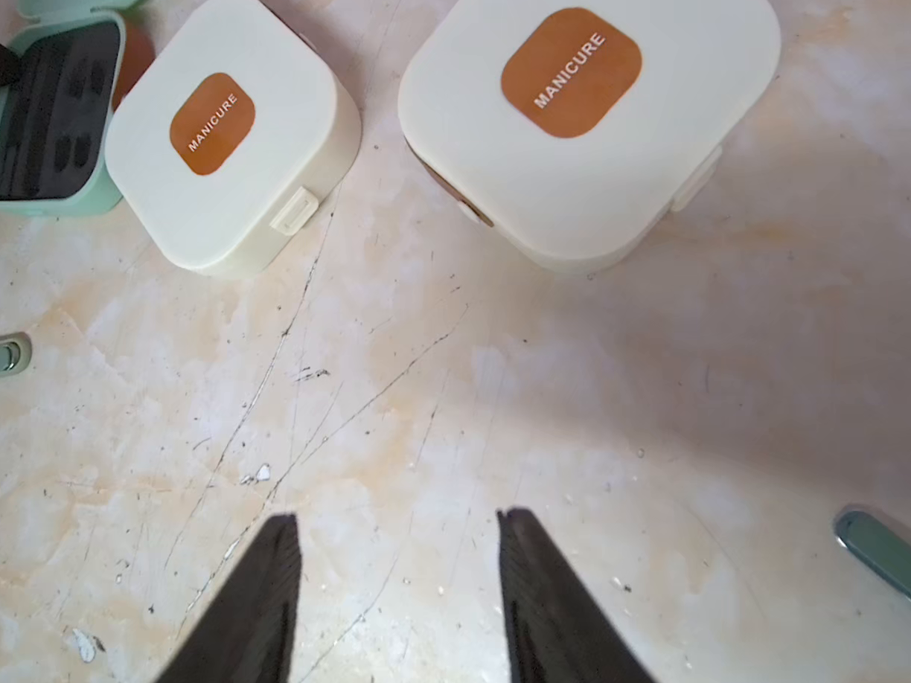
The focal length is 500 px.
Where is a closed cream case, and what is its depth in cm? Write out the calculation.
Position in the image: (231, 135)
Edge pixels: (148, 231), (310, 48)
Apparent size = sqrt((310 - 148)^2 + (231 - 48)^2) = 244 px
True size ≈ 10.8 cm
Depth = focal length * true size / apparent size = 500 * 10.8 / 244 = 22.1 cm
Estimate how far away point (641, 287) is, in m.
0.18
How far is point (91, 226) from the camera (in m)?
0.29
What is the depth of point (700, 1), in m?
0.17
